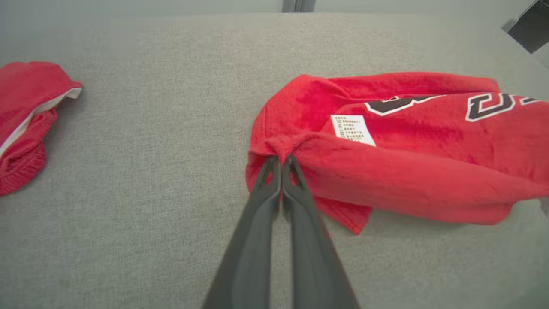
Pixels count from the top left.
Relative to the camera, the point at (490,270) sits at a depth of 217 mm.
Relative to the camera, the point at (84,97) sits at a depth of 230 mm.
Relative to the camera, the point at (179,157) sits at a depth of 211 mm.
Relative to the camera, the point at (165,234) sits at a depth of 181 mm.
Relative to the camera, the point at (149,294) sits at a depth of 164 mm.
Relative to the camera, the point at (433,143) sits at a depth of 201 mm.
